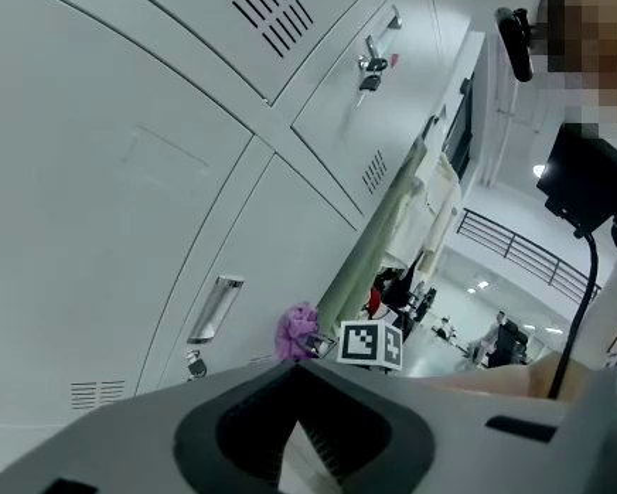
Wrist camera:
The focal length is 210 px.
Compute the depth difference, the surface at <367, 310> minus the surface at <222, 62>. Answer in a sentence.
The surface at <367, 310> sits deeper in the scene than the surface at <222, 62>, by 115.4cm.
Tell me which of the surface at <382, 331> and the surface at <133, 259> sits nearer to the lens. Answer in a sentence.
In this photo, of the surface at <382, 331> and the surface at <133, 259>, the one closer to the camera is the surface at <133, 259>.
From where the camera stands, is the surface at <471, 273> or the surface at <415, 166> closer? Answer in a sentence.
In the depth comparison of the surface at <471, 273> and the surface at <415, 166>, the closer one is the surface at <415, 166>.
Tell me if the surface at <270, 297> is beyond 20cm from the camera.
yes
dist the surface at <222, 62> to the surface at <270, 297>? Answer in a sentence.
As the crow flies, the surface at <222, 62> to the surface at <270, 297> is 29.2cm.
